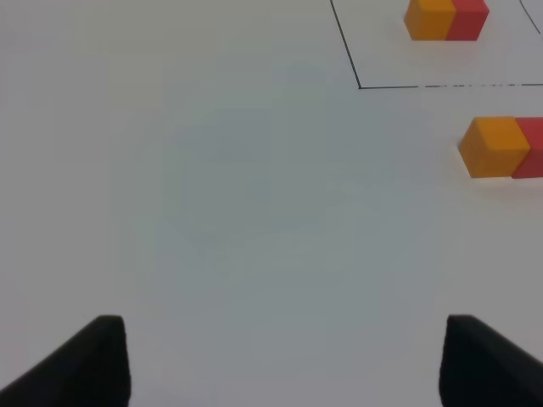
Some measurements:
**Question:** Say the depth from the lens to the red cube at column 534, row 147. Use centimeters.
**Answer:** 36.8

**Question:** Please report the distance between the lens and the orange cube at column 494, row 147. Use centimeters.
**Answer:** 37.0

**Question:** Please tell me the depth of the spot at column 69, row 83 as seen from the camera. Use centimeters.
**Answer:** 44.0

